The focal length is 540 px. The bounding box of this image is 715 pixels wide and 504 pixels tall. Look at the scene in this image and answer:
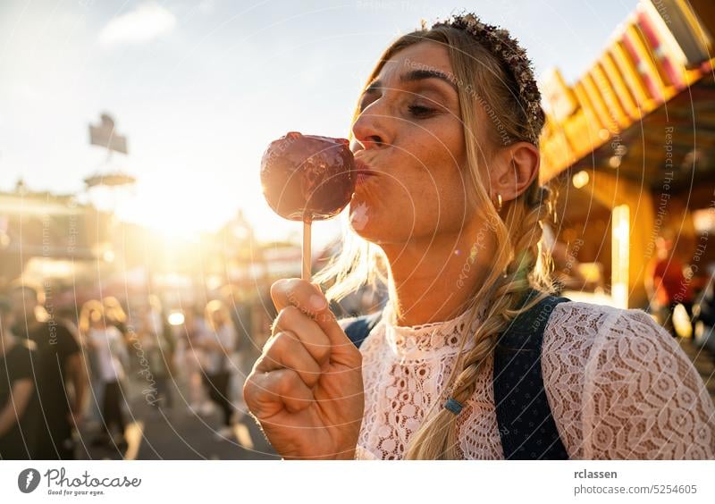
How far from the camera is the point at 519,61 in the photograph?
165 centimetres

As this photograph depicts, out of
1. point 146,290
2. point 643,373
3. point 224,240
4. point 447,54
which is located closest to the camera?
point 643,373

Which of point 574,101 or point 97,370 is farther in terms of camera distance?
point 97,370

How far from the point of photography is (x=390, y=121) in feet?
4.97

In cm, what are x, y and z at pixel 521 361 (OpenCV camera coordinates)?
(42, 28, 138)

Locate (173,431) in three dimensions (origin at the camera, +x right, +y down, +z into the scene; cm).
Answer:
(-191, 186, 558)

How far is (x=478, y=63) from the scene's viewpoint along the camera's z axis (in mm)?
1591

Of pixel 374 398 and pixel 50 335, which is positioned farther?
pixel 50 335

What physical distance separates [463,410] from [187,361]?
246 inches

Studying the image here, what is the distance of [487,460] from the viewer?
4.92ft

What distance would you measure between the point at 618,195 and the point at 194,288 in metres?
6.46

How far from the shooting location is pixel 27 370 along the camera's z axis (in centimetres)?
304

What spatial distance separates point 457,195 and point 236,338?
18.0ft

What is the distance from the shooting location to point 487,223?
167 centimetres

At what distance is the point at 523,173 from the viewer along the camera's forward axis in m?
1.67

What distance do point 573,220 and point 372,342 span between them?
11.6m

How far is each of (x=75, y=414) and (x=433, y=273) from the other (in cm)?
381

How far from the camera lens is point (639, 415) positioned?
1.25 metres

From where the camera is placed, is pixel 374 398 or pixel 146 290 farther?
pixel 146 290

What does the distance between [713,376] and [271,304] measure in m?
5.04

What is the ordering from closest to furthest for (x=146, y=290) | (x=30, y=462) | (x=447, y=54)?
(x=447, y=54), (x=30, y=462), (x=146, y=290)

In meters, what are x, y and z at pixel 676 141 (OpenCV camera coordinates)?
(3.27, -1.13, 5.50)

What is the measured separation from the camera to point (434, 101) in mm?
1525
